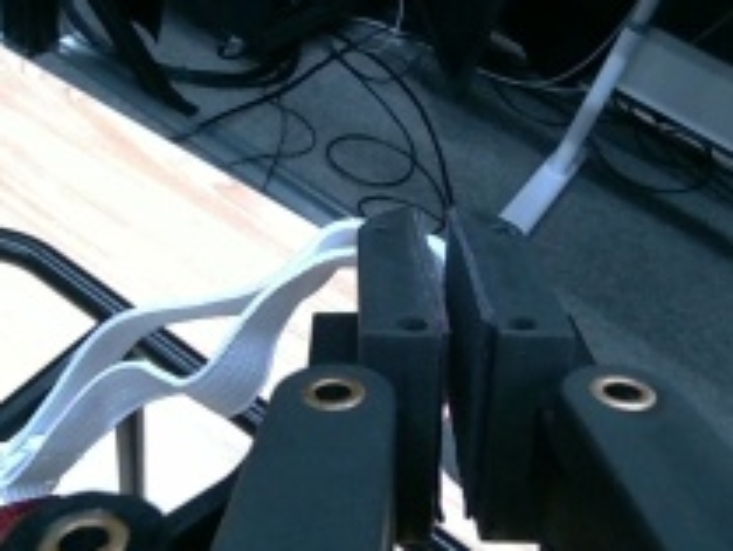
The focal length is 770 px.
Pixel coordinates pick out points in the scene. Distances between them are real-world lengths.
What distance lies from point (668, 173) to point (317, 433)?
1.881m

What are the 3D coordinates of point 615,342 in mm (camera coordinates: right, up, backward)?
(446, -118, -1369)

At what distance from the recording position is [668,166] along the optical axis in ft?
5.944

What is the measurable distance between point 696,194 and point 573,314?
58.8 cm

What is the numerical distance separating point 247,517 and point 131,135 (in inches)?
18.84

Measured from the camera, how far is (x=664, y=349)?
138.6 cm

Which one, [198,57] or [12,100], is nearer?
[12,100]

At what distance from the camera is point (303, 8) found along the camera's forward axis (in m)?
1.691

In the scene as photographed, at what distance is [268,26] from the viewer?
161.4 centimetres

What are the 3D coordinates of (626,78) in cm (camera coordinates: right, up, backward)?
(51.8, 39.3, -150.3)

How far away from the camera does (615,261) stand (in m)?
1.519

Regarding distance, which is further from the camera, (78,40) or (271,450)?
(78,40)

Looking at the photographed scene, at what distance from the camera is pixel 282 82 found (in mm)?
1677

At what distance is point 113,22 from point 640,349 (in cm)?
115.4

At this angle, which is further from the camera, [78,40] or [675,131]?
[675,131]

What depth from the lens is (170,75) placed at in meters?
1.550

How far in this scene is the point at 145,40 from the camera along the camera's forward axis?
1.578 m

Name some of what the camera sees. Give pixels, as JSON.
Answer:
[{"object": "white elastic strap", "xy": [156, 359]}]
